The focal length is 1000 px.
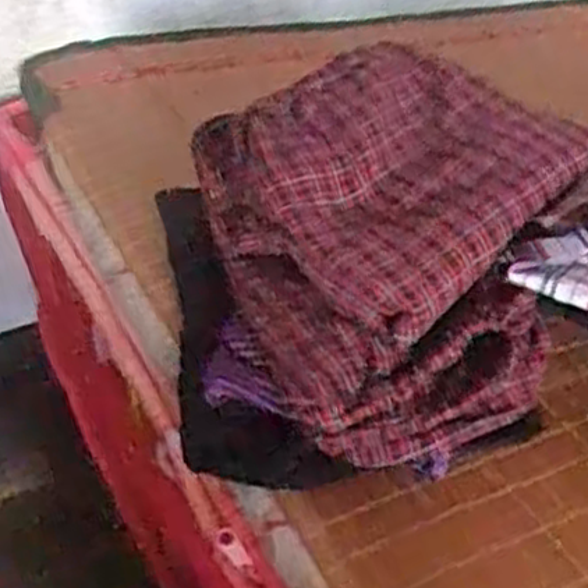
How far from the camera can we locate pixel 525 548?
1.564 ft

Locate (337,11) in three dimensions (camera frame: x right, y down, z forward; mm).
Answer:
(61, -394, 1379)

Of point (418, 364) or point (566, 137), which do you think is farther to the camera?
point (566, 137)

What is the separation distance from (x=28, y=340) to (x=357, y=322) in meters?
0.930

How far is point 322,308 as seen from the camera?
55.3 cm

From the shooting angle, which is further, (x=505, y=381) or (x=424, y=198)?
(x=424, y=198)

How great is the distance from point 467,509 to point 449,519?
1.1 centimetres

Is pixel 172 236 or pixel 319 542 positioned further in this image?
pixel 172 236

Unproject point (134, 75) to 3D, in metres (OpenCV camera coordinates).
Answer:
(-0.181, -0.249, 1.151)

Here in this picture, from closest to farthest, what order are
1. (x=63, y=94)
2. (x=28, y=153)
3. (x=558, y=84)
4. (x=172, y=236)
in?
1. (x=172, y=236)
2. (x=28, y=153)
3. (x=63, y=94)
4. (x=558, y=84)

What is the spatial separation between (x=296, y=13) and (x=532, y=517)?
1.043 m

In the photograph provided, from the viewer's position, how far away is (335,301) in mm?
547

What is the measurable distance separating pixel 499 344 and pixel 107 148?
0.765 metres

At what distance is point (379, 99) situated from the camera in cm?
61.8

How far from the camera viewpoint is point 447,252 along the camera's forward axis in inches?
21.06

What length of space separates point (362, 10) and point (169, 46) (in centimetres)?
36.3

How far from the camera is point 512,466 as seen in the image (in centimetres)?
52.5

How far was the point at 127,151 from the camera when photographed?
118.5 cm

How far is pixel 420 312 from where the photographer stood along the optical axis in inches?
20.65

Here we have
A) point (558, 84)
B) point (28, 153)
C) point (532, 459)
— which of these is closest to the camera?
point (532, 459)

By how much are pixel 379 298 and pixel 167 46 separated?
0.720m

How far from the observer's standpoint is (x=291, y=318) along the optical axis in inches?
22.36

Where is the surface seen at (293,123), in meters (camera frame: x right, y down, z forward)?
(0.000, -0.105, 0.610)
